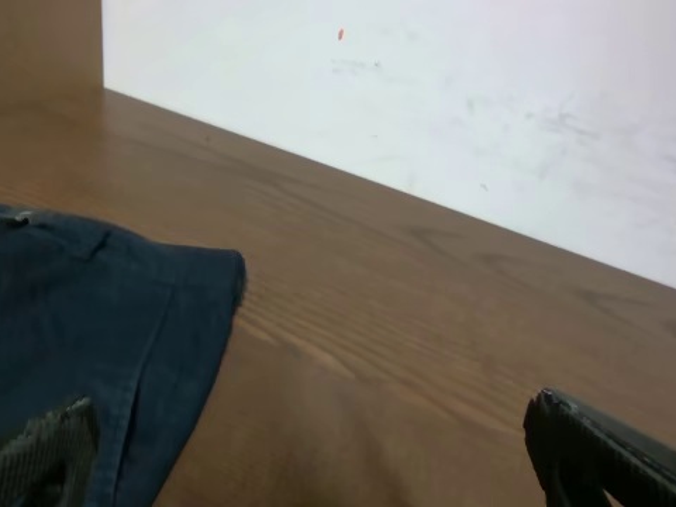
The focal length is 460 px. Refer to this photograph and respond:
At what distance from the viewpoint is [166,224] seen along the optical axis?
43.5 cm

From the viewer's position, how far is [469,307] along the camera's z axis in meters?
0.444

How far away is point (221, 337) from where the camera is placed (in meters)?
0.315

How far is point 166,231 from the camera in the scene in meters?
0.424

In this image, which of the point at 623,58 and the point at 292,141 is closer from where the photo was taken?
the point at 623,58

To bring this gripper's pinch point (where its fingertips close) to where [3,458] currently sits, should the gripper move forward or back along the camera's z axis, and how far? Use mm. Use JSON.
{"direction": "back", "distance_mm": 31}

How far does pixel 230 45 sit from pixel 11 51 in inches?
10.58

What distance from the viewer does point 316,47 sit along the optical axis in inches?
22.85

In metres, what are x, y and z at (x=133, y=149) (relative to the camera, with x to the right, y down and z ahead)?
(-0.252, -0.127, 0.547)

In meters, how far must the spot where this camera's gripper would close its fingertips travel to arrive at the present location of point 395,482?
0.210

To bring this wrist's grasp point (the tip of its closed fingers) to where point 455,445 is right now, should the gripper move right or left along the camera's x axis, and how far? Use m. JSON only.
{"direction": "right", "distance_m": 0.084}

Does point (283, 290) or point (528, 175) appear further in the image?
point (528, 175)

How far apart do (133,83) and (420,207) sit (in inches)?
18.67

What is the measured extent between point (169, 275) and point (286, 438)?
15.0cm

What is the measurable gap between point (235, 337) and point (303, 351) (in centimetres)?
5.2

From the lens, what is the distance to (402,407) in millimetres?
322

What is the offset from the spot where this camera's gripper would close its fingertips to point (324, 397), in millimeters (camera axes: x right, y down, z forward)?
(-3, 65, 218)

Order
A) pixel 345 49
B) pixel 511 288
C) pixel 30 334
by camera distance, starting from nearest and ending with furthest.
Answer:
pixel 30 334, pixel 511 288, pixel 345 49

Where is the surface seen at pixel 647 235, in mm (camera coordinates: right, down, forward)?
(369, -21, 563)

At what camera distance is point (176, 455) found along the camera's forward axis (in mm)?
250

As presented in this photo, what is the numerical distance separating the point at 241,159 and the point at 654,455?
572 mm

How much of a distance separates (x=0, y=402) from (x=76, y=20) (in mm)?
585

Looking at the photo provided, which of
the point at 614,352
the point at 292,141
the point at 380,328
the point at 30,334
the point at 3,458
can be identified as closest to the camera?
the point at 3,458

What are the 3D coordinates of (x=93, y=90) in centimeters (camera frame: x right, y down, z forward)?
(-37.2, -24.8, 67.4)

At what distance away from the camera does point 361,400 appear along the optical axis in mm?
318

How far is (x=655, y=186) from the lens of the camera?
53.7 cm

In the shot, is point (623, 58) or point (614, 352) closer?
point (614, 352)
